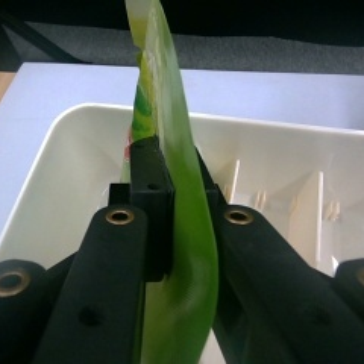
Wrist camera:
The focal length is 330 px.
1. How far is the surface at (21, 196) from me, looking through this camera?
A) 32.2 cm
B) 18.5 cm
B) 18.5 cm
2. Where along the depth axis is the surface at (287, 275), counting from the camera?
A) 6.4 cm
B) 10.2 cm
A) 6.4 cm
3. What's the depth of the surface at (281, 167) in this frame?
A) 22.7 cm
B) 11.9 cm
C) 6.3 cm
A) 22.7 cm
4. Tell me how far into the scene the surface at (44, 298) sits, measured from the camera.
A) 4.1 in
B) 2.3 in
B) 2.3 in
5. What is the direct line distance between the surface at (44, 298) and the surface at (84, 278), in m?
0.008 m
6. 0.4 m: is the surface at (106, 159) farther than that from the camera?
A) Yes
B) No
B) No
